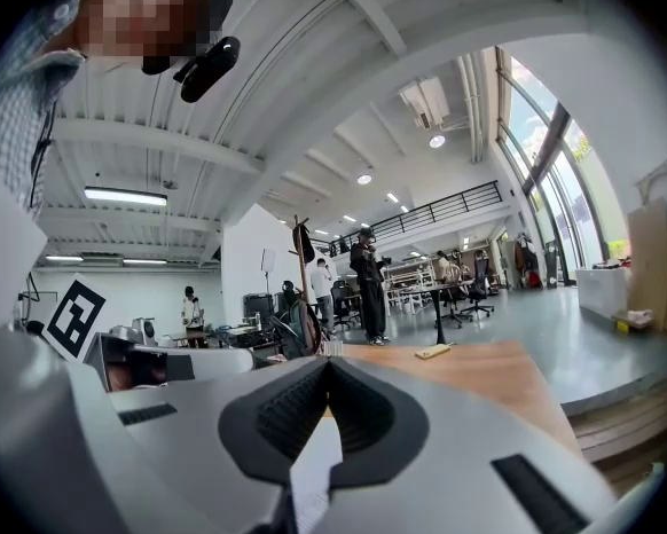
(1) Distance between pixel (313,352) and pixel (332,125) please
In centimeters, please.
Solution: about 190.8 cm
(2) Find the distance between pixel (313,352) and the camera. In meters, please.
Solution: about 0.937 m
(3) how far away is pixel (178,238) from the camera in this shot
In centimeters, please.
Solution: about 324.0 cm
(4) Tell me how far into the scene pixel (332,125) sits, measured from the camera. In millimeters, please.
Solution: about 1395 mm
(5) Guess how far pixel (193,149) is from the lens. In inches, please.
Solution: about 50.1 in
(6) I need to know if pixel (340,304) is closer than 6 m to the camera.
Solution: yep
